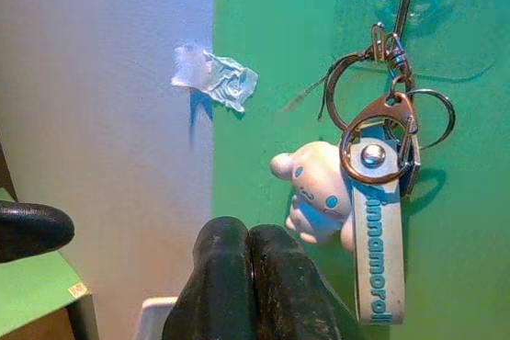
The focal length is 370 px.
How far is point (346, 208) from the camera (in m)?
0.138
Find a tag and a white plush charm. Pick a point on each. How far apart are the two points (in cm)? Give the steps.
Tag: pixel (374, 155), depth ≈ 12.9 cm
White plush charm: pixel (321, 210), depth ≈ 14.5 cm
Difference across the image ≈ 2.4 cm
Depth difference = 14.5 − 12.9 = 1.6 cm
Total distance = √(difference across the image² + depth difference²) = √(2.4² + 1.6²) = 2.9 cm
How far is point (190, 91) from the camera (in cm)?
23.2
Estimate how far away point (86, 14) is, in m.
0.310
